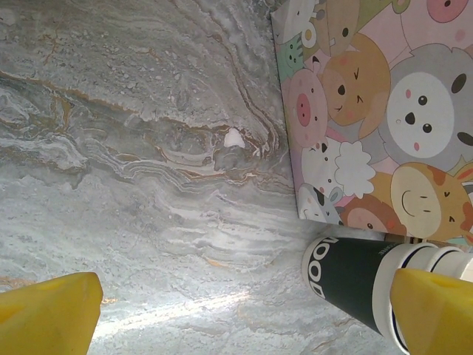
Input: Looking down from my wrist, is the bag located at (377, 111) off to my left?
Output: No
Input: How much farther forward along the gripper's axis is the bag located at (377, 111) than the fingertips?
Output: Roughly 12.6 cm.
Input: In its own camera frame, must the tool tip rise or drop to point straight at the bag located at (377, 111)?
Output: Up, in the camera frame.
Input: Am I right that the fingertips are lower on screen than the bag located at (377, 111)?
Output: Yes.
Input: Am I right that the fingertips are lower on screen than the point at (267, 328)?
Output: No.
